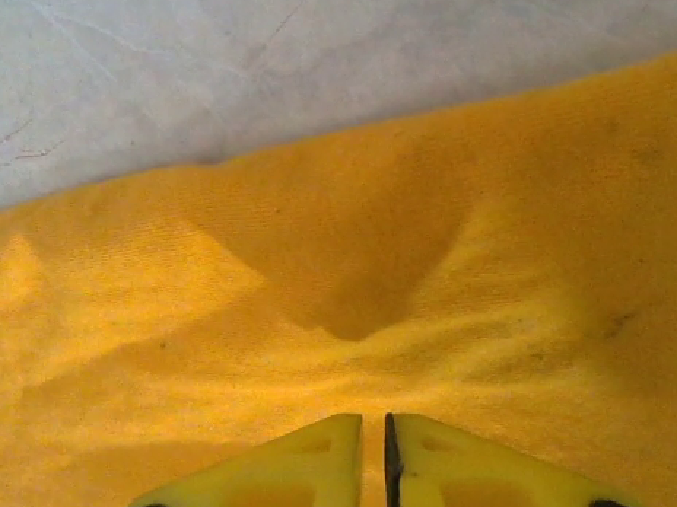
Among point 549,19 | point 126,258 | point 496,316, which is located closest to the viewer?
point 549,19

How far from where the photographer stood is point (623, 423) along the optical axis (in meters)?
0.097

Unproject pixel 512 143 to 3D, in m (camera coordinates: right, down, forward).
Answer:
(0.026, -0.016, 0.082)

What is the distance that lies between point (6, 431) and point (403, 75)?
160 millimetres

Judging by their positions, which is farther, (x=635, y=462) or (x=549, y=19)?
(x=635, y=462)

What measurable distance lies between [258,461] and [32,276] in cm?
8.7

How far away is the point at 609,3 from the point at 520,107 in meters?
0.017

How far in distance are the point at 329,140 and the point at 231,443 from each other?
80 mm

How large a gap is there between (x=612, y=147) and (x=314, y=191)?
0.047 metres

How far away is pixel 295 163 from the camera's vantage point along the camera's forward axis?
3.86 inches

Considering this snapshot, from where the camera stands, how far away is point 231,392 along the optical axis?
12.9cm

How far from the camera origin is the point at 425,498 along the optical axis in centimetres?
6.5

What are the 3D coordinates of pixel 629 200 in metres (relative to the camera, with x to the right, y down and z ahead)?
(0.042, -0.008, 0.080)

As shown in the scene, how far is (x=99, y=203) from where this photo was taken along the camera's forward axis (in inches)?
4.70

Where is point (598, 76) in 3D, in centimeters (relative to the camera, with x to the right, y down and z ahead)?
(3.5, -2.4, 7.5)

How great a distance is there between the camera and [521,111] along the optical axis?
0.081 meters

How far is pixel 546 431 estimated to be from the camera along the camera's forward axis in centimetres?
10.3

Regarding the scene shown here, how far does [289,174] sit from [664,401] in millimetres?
73

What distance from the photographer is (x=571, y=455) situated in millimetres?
104

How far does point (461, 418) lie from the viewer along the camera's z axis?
4.28 inches

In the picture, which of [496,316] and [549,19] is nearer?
[549,19]

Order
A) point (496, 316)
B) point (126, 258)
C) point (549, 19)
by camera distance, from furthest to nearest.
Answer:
point (126, 258) > point (496, 316) > point (549, 19)
